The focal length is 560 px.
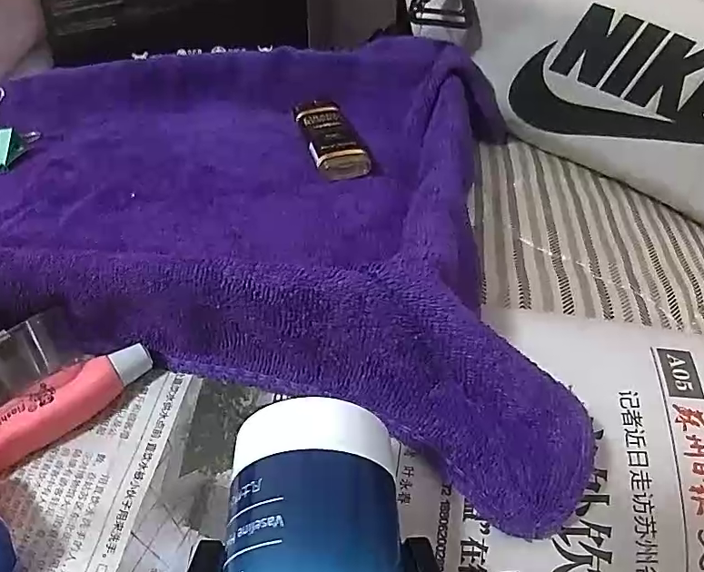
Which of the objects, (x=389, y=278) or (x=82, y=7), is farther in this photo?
(x=82, y=7)

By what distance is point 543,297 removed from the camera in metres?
0.192

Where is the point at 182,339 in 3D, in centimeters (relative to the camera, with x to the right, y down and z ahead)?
(-4.8, 1.4, 15.2)

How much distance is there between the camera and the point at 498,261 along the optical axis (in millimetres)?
209

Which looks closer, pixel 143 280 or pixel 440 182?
pixel 143 280

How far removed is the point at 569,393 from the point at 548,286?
7.9 centimetres

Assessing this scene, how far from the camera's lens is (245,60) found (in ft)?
0.998

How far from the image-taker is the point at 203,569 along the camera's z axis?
0.093 metres

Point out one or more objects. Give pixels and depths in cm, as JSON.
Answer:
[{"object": "blue-and-white bottle", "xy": [312, 570], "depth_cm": 8.4}]

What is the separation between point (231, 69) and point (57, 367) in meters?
0.214

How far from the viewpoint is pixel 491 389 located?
0.399 ft

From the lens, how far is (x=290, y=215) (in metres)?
0.221

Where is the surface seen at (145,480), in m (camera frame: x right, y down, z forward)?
(-0.054, 0.050, 0.133)

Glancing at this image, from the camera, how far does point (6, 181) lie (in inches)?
10.60

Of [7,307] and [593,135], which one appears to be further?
[593,135]

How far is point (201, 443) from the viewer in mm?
143

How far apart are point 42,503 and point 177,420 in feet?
0.150

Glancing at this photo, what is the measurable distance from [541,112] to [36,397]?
0.838 feet
